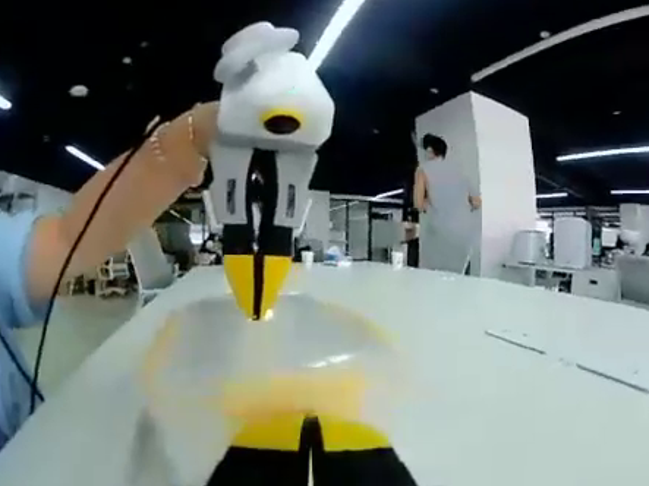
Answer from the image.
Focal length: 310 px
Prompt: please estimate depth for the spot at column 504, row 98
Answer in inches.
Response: About 115.9 inches.

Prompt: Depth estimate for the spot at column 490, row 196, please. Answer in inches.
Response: Around 109.3 inches.

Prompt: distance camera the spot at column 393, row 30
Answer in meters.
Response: The spot at column 393, row 30 sits about 2.314 meters away.

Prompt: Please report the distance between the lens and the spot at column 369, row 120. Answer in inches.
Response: Maybe 160.7 inches.

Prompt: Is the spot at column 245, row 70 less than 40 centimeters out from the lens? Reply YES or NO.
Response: YES

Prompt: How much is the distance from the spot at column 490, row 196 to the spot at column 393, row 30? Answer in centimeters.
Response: approx 186.3 centimeters

